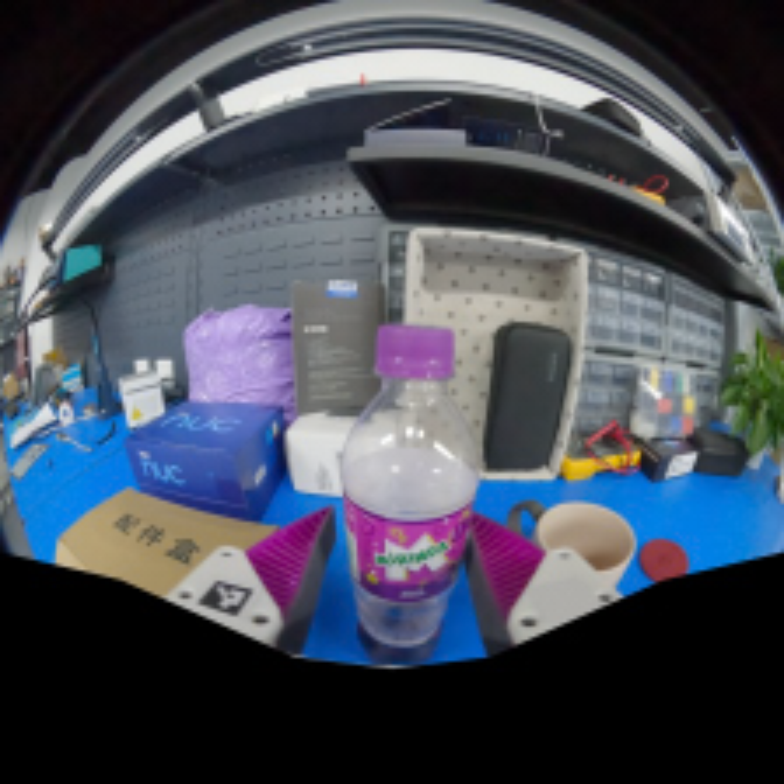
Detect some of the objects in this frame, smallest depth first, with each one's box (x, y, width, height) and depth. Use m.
- beige mug: [508, 500, 129, 88]; 0.209 m
- blue box: [126, 402, 158, 120]; 0.278 m
- black case: [483, 322, 87, 147]; 0.372 m
- white box: [284, 413, 73, 84]; 0.375 m
- gray box: [290, 280, 95, 133]; 0.424 m
- white box: [406, 228, 182, 252]; 0.428 m
- purple plastic bag: [186, 304, 112, 120]; 0.435 m
- white box: [119, 371, 45, 59]; 0.547 m

